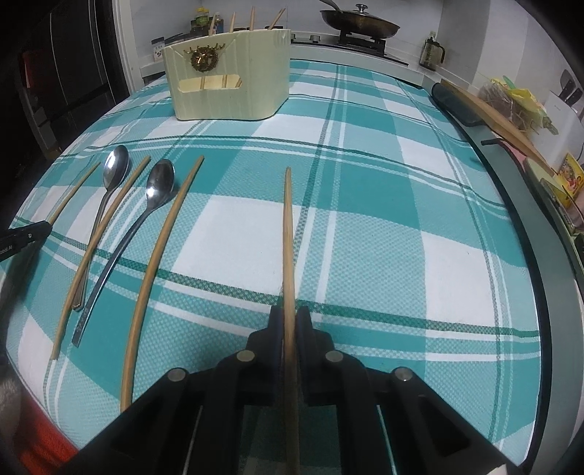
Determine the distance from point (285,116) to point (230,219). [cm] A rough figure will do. Estimated: 19 cm.
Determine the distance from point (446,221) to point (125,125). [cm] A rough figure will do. Estimated: 51 cm.
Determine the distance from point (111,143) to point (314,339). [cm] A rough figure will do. Estimated: 41 cm.
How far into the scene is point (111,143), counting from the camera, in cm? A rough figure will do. The camera is 25 cm from point (111,143).
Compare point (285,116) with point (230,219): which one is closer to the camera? The nearer one is point (230,219).
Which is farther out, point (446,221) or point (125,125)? Point (125,125) sits farther back.
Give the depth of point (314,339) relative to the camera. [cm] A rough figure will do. About 9 cm from the camera.
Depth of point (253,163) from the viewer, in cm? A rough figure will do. Roughly 20 cm from the viewpoint.
